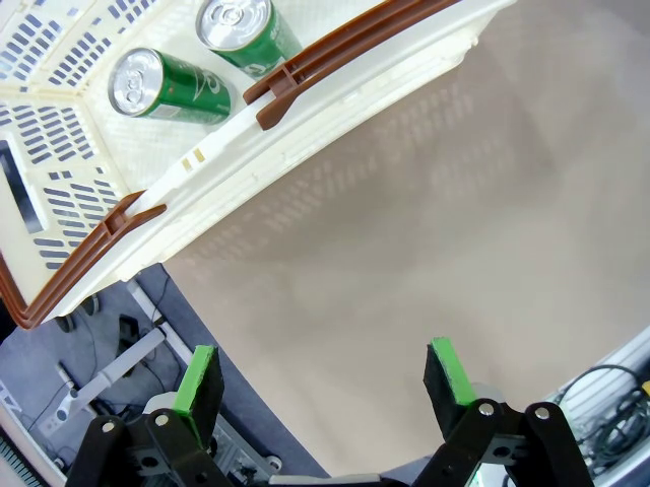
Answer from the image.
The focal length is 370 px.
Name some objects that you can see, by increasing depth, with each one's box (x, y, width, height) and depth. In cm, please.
1. green soda can: [196, 0, 106, 79]; 19.4 cm
2. green soda can: [108, 48, 124, 76]; 21.5 cm
3. white plastic basket: [0, 0, 514, 319]; 31.7 cm

